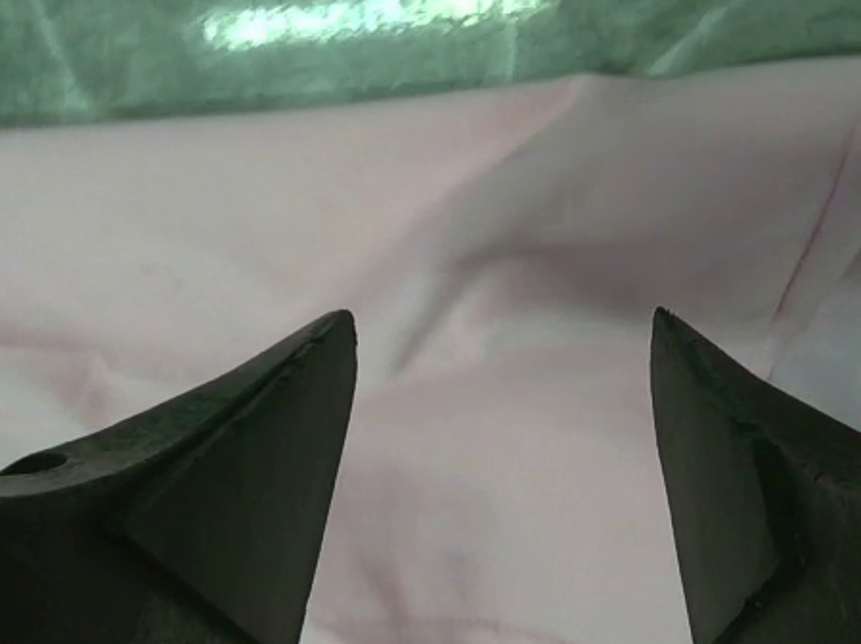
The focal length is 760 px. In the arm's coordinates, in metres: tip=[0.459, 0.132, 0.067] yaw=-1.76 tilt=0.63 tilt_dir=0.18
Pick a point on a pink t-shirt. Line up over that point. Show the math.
Pink t-shirt: pixel (530, 205)
Going straight down, the gripper lands at: (556, 256)
Error right in the image ≈ -0.007 m
Error up in the image ≈ 0.013 m
Image right, in the arm's axes = (cos(yaw), sin(yaw)) = (cos(-1.76), sin(-1.76)) = (-0.188, -0.982)
Image up, in the arm's axes = (-sin(yaw), cos(yaw)) = (0.982, -0.188)
Move = error right × image right + error up × image up = -0.007 × (-0.188, -0.982) + 0.013 × (0.982, -0.188) = (0.014, 0.004) m
Goal = tip + move = (0.459, 0.132) + (0.014, 0.004) = (0.473, 0.136) m
Distance to move = √(0.014² + 0.004²) = 0.015 m
Lined up to begin with (within 0.02 m)? 0.015 < 0.02, so yes
